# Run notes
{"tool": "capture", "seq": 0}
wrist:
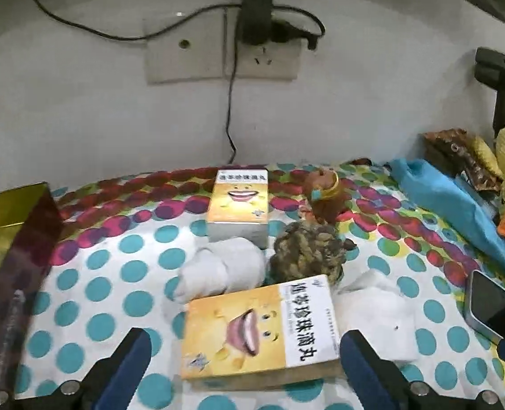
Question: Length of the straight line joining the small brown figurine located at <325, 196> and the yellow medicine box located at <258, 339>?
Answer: 5.3 in.

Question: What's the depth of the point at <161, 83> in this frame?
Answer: 11.0 in.

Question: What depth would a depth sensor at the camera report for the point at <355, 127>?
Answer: 14.2 in.

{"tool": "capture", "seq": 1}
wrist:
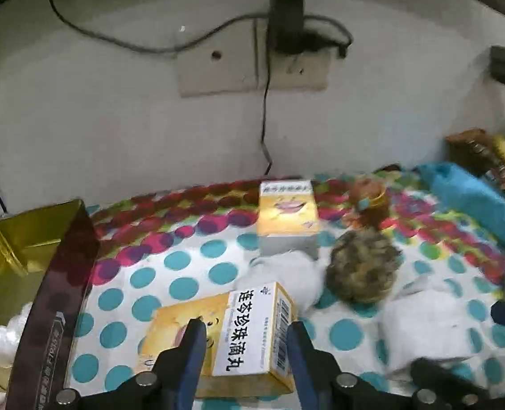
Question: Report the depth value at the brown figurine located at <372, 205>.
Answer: 8.3 in.

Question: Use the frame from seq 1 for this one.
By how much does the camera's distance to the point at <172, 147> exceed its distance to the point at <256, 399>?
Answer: 7.3 in.

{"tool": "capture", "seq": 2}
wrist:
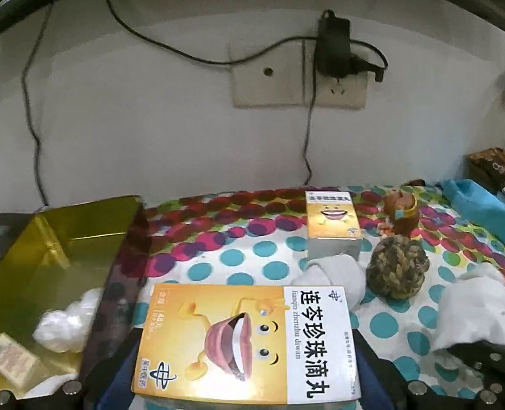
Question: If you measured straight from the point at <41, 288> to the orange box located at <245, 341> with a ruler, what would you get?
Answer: 10.2 in.

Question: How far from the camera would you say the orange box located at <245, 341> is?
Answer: 3.7 in.

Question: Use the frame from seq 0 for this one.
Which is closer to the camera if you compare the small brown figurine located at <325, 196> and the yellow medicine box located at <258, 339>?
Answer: The yellow medicine box.

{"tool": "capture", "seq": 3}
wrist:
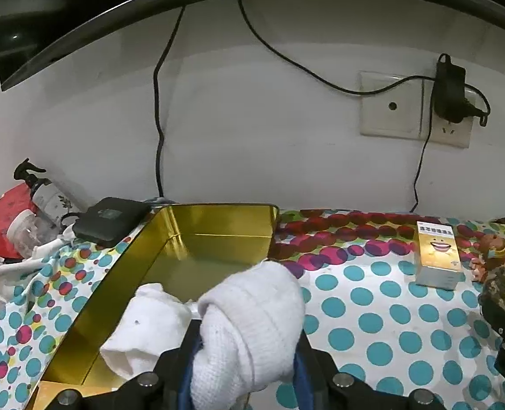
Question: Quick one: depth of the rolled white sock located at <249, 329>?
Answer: 3.5 in.

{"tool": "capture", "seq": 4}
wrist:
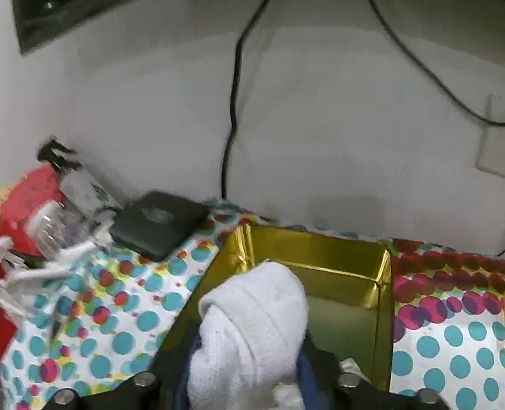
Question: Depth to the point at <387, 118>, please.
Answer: 9.7 in.

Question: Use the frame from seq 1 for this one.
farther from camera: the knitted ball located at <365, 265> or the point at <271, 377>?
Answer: The knitted ball located at <365, 265>.

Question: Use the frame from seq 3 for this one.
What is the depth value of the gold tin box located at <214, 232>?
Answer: 13.9 in.

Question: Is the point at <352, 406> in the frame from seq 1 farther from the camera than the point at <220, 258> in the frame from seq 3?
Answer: Nope.

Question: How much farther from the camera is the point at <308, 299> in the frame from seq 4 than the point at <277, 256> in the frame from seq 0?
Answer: 2.3 in.

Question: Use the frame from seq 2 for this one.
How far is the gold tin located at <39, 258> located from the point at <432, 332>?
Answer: 16.5 in.

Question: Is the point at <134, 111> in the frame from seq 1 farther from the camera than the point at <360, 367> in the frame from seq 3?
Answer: Yep.

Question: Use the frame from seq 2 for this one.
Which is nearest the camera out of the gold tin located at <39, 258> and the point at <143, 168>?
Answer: The gold tin located at <39, 258>.

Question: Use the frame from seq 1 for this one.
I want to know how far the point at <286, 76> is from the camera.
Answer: 11.4 in.

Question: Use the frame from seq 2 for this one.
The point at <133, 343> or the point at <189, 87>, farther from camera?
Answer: The point at <189, 87>.

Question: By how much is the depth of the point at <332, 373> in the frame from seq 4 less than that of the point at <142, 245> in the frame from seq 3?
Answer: 8.8 in.

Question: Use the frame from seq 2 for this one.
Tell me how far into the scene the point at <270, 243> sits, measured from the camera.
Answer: 11.0 in.

